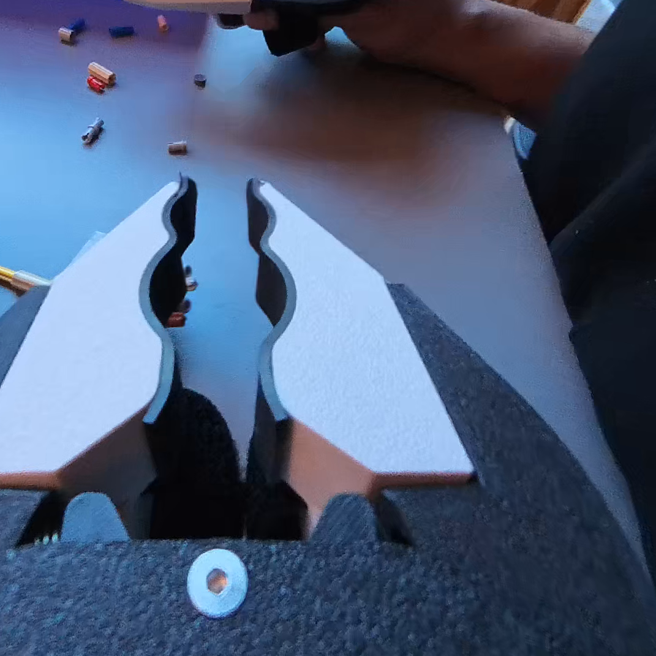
### Say the depth of the point at (345, 269). Use centimetres. No need to be exact.
10 centimeters, roughly.

### Which is the closer of the two, the point at (263, 582) or the point at (315, 355)?
The point at (263, 582) is closer to the camera.

### Which one is closer up, the point at (298, 453) or the point at (83, 133)?
The point at (298, 453), by the look of it.

### What's the camera depth reading for the point at (462, 444) (centimetres)? No need to be exact.
I'd say 8 centimeters.

### Find the depth of the point at (366, 558). Use centimetres. No need to be exact.
Approximately 6 centimeters.

### The point at (366, 558) is how far from the point at (263, 582) (centimetres)? No need to be exact.
It's about 1 centimeter.

### Next, the distance between the point at (298, 453) and the point at (462, 444). Use centimetres. No need to be exact.
About 2 centimeters.

